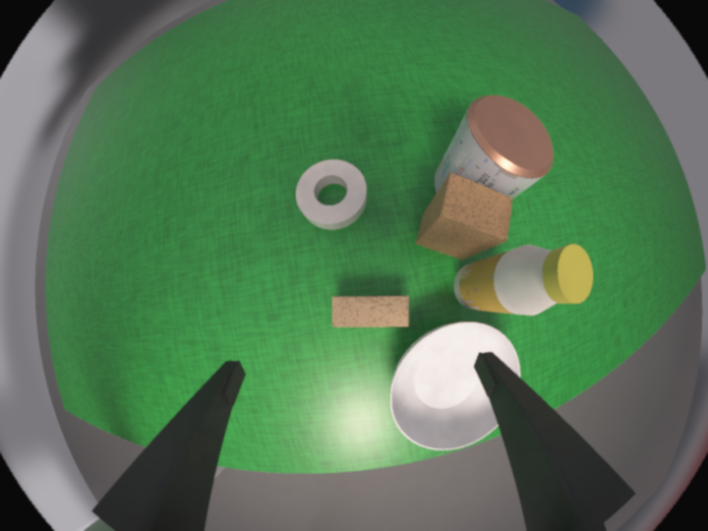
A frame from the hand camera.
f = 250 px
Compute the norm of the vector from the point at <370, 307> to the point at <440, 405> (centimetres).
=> About 12.5 centimetres.
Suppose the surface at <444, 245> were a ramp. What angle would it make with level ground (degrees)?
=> About 90 deg.
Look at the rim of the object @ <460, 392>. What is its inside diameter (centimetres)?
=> About 11.6 centimetres.
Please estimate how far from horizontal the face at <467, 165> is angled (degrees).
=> About 90 deg.
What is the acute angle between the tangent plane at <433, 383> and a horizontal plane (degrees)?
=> About 0 deg.
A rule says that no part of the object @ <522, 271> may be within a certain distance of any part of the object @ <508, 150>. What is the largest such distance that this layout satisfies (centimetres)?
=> About 4.3 centimetres.
